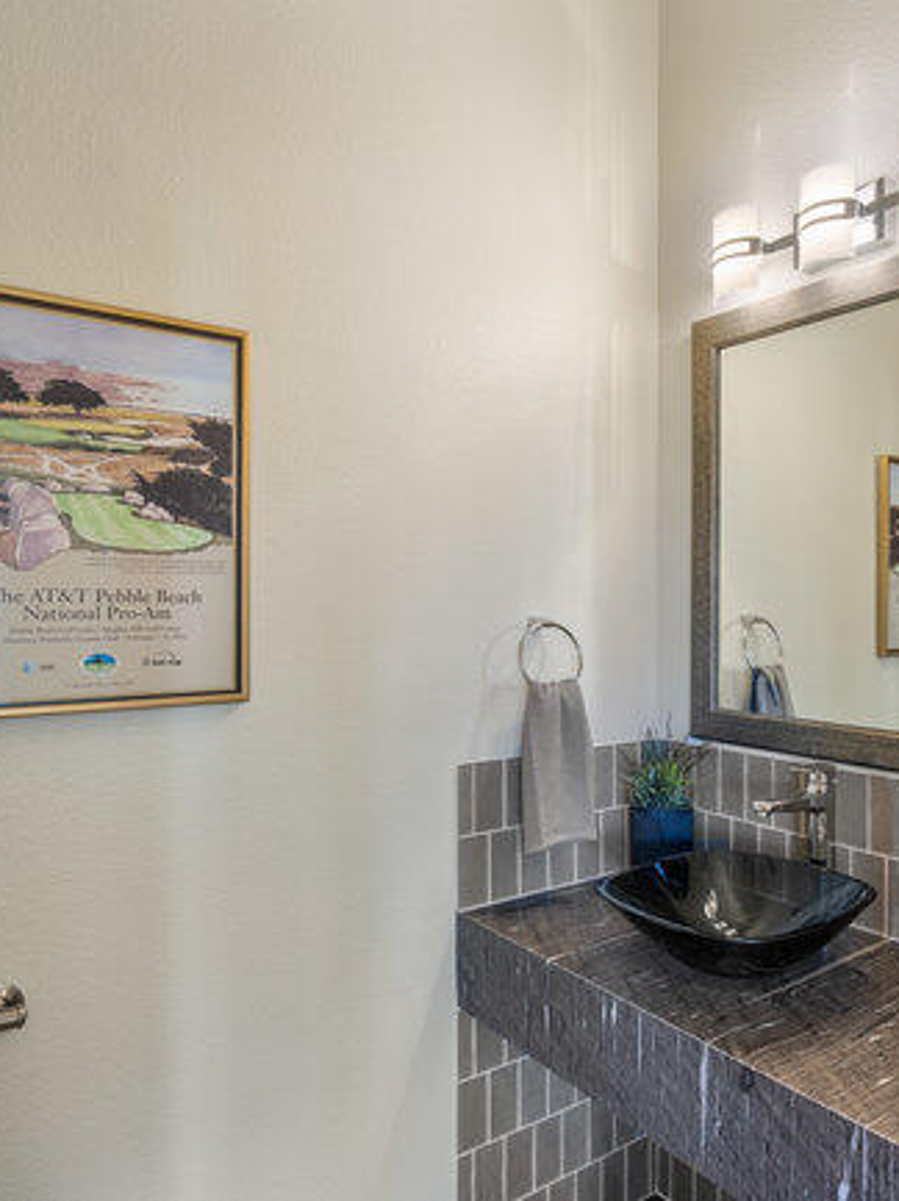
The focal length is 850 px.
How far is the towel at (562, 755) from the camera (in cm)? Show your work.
Endpoints: (556, 680), (559, 845)
Real span ~ 35.9 cm
Apparent span = sqrt((559 - 556)**2 + (845 - 680)**2) = 165 px
Distance from the camera = focal length * real span / apparent span = 850 * 35.9 / 165 = 184.9 cm
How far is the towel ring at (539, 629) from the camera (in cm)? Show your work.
Endpoints: (518, 650), (583, 650)
Real span ~ 14.2 cm
Apparent span = 583 - 518 = 65 px
Distance from the camera = focal length * real span / apparent span = 850 * 14.2 / 65 = 185.7 cm
